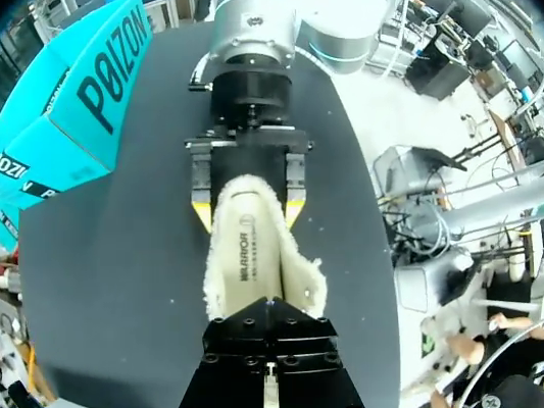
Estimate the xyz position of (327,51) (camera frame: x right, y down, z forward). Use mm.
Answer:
(84, -242, 268)

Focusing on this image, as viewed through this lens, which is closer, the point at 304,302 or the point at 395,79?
the point at 304,302

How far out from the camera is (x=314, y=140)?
0.303 meters

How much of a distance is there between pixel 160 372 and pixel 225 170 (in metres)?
0.285

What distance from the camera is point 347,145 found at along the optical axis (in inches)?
12.16

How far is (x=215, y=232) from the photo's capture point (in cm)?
19.4

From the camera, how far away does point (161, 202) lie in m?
0.251

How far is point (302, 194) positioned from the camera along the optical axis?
232mm

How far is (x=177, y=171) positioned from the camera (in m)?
0.265

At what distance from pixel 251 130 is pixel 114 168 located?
0.218 m

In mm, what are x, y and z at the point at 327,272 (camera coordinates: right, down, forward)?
(69, 84, 251)

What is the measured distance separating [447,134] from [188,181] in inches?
88.63

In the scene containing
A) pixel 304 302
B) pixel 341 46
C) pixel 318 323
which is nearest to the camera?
pixel 318 323

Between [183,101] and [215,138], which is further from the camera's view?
[183,101]

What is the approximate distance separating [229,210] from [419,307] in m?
0.982

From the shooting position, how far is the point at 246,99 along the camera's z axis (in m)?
0.145

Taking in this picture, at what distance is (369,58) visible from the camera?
4.393 feet

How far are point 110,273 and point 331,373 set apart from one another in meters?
0.286

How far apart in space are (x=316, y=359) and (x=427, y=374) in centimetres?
178.7

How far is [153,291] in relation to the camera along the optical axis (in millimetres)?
219

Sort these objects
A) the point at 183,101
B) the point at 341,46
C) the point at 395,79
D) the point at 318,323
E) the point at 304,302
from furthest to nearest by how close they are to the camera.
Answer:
the point at 395,79 > the point at 183,101 > the point at 341,46 > the point at 304,302 > the point at 318,323

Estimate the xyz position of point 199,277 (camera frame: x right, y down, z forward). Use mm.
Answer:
(-85, 85, 231)

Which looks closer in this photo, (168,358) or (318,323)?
(318,323)
